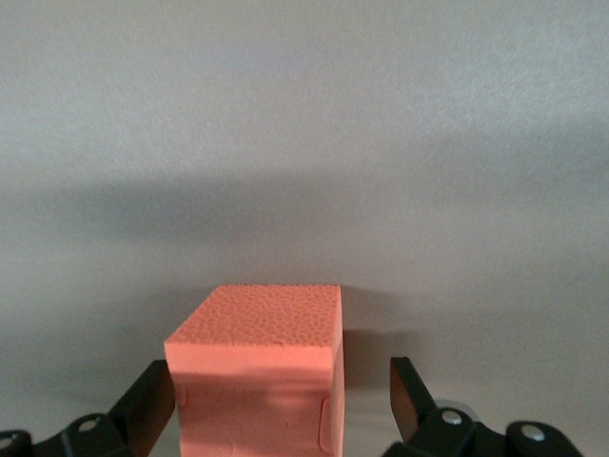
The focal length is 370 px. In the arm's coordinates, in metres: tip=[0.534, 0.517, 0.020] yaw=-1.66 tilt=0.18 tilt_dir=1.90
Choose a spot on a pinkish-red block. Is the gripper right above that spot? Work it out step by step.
Pinkish-red block: at (254, 359)
Where the gripper would land: (282, 364)
Error right in the picture ≈ 0.000 m
Error up in the picture ≈ 0.024 m
Picture right, in the arm's axes = (cos(yaw), sin(yaw)) = (cos(-1.66), sin(-1.66)) = (-0.089, -0.996)
Picture up, in the arm's axes = (-sin(yaw), cos(yaw)) = (0.996, -0.089)
Move = error right · picture right + error up · picture up = 0.000 · (-0.089, -0.996) + 0.024 · (0.996, -0.089) = (0.024, -0.002) m
New position = tip + move = (0.534, 0.517) + (0.024, -0.002) = (0.558, 0.515) m
Distance to move = √(0.024² + (-0.002)²) = 0.024 m
Lined up (within 0.02 m)? 0.024 ≥ 0.02, so no
